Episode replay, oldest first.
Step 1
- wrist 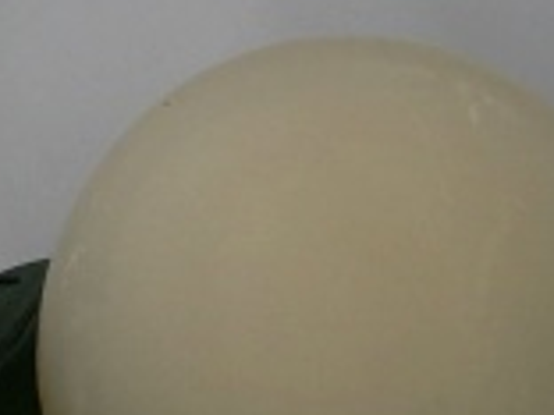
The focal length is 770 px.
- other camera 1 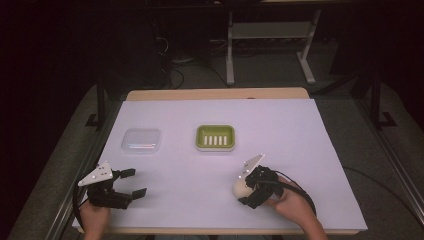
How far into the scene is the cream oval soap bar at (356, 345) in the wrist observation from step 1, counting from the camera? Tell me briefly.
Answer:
The depth is 6.5 centimetres.
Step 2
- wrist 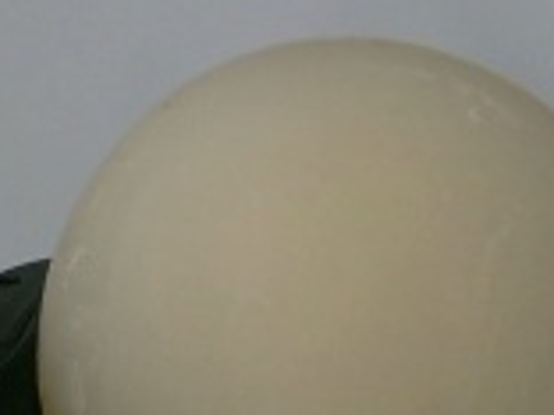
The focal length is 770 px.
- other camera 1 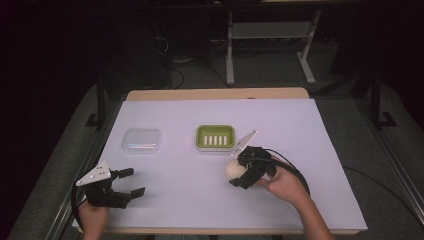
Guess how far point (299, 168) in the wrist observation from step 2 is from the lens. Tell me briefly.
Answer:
Depth: 7.2 centimetres.
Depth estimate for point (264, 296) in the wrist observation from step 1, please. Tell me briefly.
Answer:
6.6 centimetres or so.
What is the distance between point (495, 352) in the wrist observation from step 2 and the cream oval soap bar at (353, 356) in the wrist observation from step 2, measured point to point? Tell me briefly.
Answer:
Close to 1.2 centimetres.
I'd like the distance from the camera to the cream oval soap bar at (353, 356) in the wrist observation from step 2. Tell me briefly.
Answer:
Looks like 6.6 centimetres.
